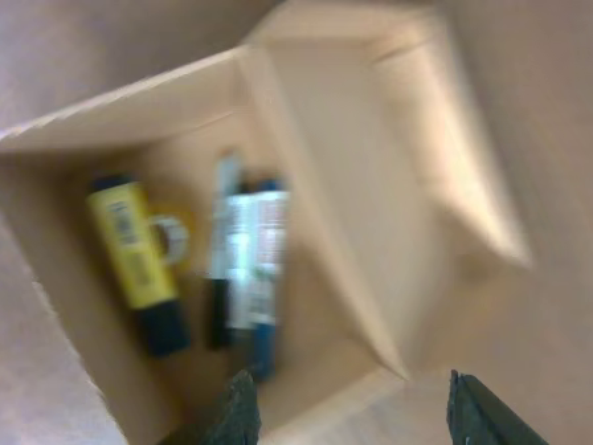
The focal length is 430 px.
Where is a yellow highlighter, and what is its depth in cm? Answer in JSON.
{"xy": [117, 197], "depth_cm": 26.0}
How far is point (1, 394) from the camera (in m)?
0.28
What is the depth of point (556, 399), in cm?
38.8
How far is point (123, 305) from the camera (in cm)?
27.7
